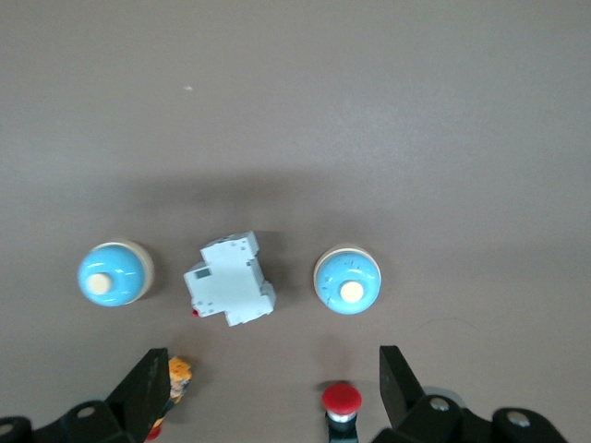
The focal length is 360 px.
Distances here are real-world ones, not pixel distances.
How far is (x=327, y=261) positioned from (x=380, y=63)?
186mm

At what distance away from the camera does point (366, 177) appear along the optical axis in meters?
0.336

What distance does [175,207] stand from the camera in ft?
1.133

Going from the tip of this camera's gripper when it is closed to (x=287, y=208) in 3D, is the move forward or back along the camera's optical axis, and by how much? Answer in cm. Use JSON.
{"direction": "forward", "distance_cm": 17.9}

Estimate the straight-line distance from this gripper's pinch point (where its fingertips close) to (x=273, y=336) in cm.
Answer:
20.9

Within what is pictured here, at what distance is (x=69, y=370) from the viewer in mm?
378

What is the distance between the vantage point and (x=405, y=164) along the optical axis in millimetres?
333

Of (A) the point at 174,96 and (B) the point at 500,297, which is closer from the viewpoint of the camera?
(A) the point at 174,96

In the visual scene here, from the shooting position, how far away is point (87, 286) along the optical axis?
1.053 ft

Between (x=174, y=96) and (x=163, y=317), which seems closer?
(x=174, y=96)

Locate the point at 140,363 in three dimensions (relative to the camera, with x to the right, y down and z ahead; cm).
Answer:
(-5.9, 5.3, 13.3)

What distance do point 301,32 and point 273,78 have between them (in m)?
0.047

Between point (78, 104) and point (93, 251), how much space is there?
138 mm

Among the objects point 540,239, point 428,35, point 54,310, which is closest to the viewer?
point 428,35

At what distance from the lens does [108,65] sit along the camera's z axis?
326 millimetres

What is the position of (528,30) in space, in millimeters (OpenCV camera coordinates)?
(202, -168, 310)

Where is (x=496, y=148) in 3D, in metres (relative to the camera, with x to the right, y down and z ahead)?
(0.183, -0.069, 0.327)

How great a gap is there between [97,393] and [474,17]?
52.4cm

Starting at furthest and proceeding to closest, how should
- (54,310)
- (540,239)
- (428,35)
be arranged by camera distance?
(54,310) > (540,239) > (428,35)

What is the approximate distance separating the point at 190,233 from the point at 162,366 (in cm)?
21.8

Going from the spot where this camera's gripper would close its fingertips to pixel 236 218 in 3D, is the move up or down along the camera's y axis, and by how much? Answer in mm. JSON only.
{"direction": "up", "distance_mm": 64}

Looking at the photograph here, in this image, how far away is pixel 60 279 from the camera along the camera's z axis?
0.361 meters

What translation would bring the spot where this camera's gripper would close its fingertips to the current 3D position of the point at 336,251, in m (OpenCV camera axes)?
(0.047, -0.033, 0.174)

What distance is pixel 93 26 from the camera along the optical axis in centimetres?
32.0

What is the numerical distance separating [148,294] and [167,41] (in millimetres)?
243

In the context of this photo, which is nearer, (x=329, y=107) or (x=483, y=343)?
(x=329, y=107)

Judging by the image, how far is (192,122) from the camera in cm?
33.2
